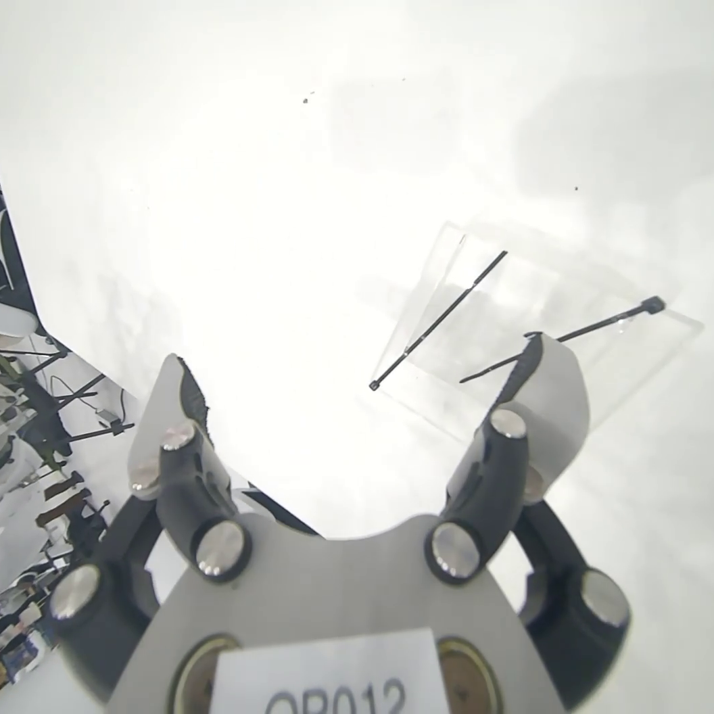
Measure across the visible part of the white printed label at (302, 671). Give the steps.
Physical size: about 3.4 cm
Opposite edges: (216, 671), (440, 671)
Apparent size = 440 - 216 = 224 px
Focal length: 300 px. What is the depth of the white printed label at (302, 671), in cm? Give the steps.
Distance from the camera = focal length * physical size / apparent size = 300 * 3.4 / 224 = 4.6 cm
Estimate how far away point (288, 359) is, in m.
0.262
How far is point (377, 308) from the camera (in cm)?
20.3
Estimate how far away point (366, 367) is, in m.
0.221
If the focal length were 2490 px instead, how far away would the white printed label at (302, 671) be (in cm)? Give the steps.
Distance from the camera = focal length * physical size / apparent size = 2490 * 3.4 / 224 = 37.8 cm
